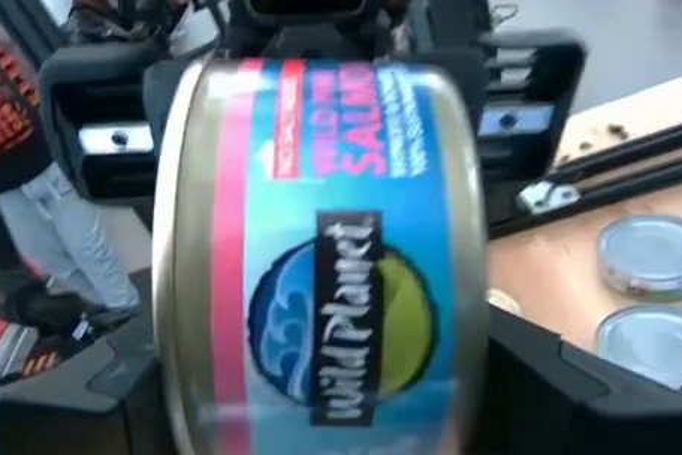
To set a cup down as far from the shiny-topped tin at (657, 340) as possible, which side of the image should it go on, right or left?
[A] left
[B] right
A
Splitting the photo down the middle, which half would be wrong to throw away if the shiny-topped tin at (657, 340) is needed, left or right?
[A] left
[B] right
B
